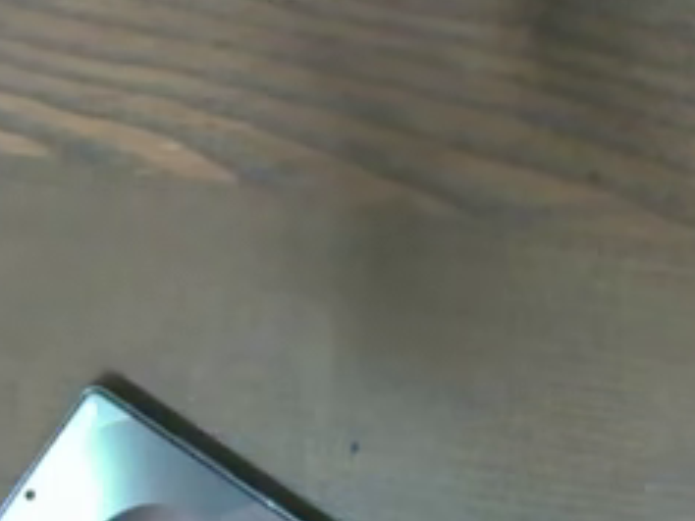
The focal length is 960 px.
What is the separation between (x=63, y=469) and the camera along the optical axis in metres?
0.298

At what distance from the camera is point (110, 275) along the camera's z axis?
322 mm

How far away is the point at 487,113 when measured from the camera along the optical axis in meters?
0.328

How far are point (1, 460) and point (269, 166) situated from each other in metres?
0.126

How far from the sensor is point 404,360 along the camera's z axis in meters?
0.310

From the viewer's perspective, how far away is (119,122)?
13.14 inches

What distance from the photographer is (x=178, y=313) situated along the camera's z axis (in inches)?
12.51

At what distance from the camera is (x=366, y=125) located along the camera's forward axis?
1.080 ft

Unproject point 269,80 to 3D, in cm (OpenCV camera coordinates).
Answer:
(-2.5, -6.0, 33.4)

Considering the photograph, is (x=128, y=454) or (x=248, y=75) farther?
(x=248, y=75)

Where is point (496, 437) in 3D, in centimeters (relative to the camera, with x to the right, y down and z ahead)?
(4.8, 5.7, 30.2)

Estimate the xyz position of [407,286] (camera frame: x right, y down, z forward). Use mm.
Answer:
(20, 9, 315)

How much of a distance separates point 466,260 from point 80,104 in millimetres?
138

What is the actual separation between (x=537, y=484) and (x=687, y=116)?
0.447 ft

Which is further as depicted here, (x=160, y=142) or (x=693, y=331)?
(x=160, y=142)

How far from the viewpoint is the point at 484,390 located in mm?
306

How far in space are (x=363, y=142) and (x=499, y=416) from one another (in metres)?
0.102

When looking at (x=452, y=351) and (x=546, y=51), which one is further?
(x=546, y=51)

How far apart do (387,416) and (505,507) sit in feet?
0.156

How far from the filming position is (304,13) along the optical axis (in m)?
0.339

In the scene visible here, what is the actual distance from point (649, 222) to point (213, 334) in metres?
0.149
